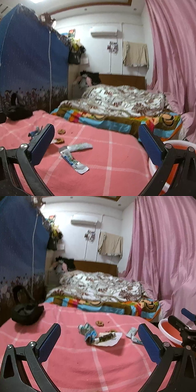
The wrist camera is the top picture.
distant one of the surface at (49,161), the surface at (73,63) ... The surface at (73,63).
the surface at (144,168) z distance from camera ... 17.8 centimetres.
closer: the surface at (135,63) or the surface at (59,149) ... The surface at (59,149).
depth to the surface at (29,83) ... 92.3 centimetres.
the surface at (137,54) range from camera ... 239.5 centimetres.
